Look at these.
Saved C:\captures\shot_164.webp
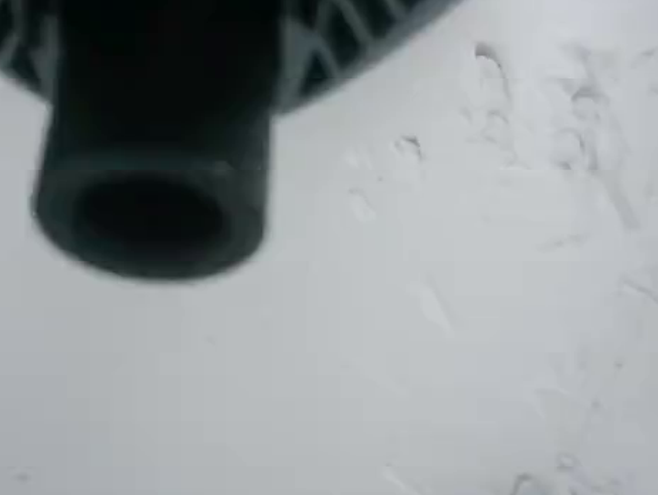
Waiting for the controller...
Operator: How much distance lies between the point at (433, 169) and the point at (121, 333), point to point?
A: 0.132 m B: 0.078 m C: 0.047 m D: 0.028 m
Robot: A: 0.132 m
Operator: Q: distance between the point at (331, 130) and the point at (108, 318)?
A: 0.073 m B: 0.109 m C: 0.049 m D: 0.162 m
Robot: B: 0.109 m
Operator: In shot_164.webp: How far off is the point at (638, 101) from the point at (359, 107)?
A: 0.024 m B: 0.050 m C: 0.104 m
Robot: C: 0.104 m
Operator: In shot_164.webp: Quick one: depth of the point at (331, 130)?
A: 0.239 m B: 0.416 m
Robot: A: 0.239 m
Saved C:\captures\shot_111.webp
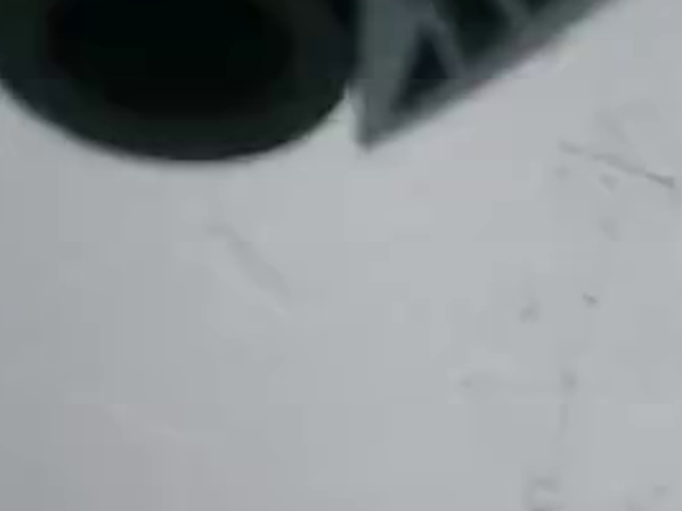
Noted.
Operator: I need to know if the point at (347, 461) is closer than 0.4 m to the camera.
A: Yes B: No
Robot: A: Yes
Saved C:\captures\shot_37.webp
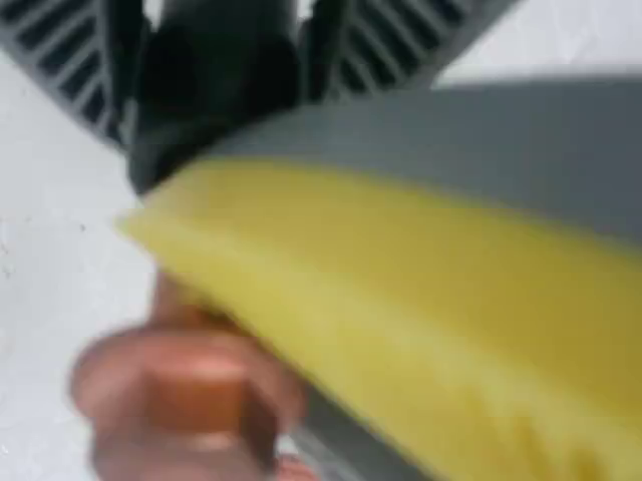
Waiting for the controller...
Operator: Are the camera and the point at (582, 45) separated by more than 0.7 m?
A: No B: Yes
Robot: A: No
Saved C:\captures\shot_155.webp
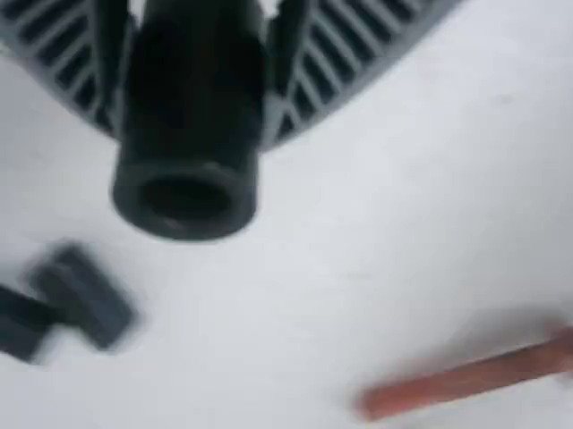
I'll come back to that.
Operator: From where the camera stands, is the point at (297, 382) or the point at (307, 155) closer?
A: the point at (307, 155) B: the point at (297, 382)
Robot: B: the point at (297, 382)
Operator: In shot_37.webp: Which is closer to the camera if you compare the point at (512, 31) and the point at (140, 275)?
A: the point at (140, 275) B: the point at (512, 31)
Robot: A: the point at (140, 275)
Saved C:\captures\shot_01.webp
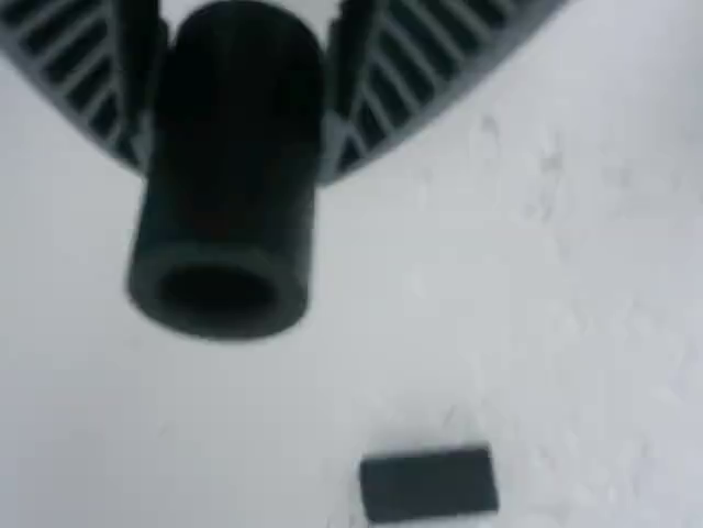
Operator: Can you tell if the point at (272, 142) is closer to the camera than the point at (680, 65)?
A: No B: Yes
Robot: B: Yes
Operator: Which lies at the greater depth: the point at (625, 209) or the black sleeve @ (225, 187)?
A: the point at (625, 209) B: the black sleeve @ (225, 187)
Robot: A: the point at (625, 209)
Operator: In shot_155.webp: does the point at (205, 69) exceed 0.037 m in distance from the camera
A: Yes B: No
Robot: A: Yes
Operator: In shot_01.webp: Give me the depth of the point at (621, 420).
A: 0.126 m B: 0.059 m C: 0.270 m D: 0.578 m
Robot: C: 0.270 m
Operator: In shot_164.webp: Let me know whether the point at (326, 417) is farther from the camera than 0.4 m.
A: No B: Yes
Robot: A: No
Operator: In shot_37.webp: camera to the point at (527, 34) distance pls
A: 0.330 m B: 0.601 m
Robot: A: 0.330 m
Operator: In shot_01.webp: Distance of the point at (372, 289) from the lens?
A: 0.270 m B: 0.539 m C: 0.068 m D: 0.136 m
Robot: A: 0.270 m
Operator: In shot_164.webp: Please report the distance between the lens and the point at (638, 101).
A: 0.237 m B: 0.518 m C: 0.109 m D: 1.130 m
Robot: A: 0.237 m
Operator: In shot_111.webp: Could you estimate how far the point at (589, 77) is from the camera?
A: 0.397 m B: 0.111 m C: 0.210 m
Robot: C: 0.210 m
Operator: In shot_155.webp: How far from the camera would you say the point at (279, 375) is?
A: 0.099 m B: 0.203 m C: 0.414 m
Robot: B: 0.203 m
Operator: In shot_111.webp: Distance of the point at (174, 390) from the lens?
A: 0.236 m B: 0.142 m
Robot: A: 0.236 m
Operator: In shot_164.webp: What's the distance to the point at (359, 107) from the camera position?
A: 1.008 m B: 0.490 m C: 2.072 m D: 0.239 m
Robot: D: 0.239 m
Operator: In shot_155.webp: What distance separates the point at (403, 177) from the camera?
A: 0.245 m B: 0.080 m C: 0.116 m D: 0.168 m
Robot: A: 0.245 m
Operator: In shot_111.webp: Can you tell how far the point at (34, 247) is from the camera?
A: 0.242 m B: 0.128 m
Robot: A: 0.242 m
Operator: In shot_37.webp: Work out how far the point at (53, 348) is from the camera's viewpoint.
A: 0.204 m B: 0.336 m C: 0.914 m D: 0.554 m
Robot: A: 0.204 m
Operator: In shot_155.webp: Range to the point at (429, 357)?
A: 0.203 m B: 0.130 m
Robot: A: 0.203 m
